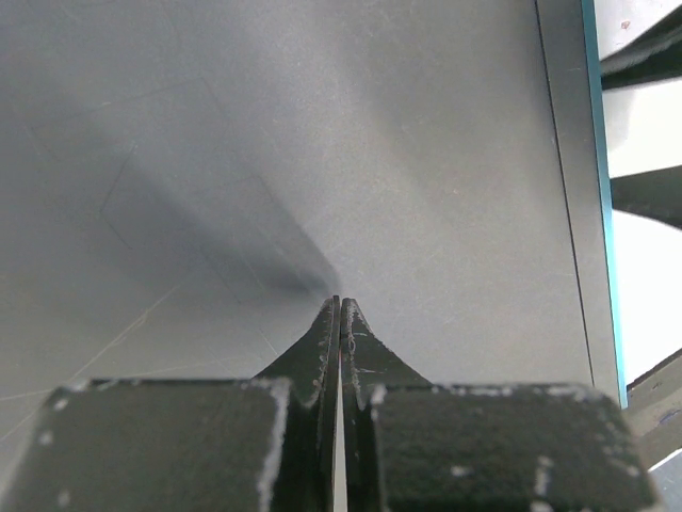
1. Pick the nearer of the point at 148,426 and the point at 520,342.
The point at 148,426.
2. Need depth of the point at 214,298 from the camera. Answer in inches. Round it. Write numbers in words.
Six inches.
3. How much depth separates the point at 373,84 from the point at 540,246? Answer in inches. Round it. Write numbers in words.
Two inches.
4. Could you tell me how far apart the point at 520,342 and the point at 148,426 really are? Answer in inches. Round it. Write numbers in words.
Eight inches.
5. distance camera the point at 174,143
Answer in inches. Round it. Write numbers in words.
Five inches.
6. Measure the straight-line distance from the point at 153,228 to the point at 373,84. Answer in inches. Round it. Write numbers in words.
Three inches.
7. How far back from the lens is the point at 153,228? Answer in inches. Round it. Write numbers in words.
Five inches.
